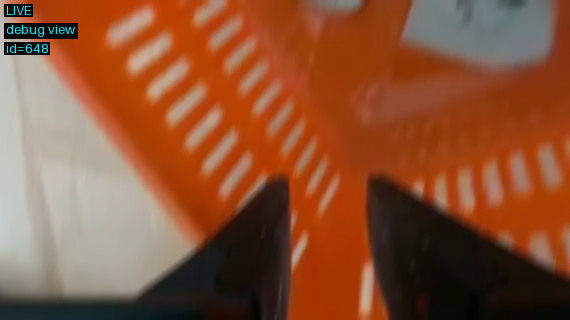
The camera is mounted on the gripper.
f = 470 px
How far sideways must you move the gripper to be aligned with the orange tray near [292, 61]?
7 mm to the left
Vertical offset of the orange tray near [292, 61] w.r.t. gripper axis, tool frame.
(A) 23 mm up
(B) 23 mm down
(A)
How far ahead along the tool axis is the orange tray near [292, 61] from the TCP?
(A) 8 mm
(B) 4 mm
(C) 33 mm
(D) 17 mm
(C)
